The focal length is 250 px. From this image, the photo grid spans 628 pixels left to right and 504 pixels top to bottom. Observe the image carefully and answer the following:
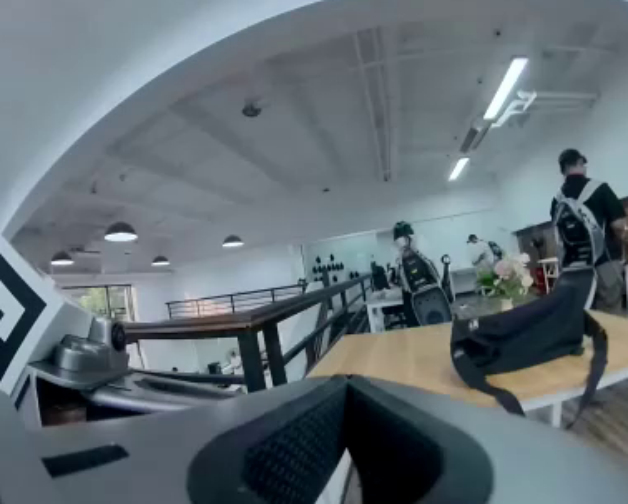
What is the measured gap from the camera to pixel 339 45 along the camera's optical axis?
2363 mm

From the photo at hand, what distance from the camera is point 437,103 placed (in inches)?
130.07

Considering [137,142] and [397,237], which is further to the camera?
[137,142]

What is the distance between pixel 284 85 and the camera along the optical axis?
2979mm

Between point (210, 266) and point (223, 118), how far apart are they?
12.325 ft

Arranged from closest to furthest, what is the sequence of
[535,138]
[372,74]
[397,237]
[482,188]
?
[397,237], [372,74], [535,138], [482,188]

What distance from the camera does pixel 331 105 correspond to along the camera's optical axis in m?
3.49

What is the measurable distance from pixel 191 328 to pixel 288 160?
4819mm

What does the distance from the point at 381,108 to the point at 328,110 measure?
817 millimetres

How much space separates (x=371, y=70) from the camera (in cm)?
261.3

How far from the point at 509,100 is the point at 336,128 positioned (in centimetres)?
272.7

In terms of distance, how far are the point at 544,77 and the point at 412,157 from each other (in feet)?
10.55

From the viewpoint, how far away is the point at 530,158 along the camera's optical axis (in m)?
3.60

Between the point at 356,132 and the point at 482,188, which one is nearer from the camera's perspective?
the point at 356,132

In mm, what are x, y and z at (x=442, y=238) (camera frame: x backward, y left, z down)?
(-5386, -2998, -323)

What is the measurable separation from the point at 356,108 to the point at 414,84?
0.97 metres

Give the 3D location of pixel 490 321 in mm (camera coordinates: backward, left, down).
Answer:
(-562, -472, 190)

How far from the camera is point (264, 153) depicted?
4.82m

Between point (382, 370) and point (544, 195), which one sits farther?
point (544, 195)

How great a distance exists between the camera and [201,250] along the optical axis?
6.30m

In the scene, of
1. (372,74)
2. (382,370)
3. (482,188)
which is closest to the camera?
(382,370)

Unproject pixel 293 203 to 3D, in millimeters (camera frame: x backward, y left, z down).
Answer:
(-6169, 522, -1189)

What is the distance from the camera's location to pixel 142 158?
397.0 cm
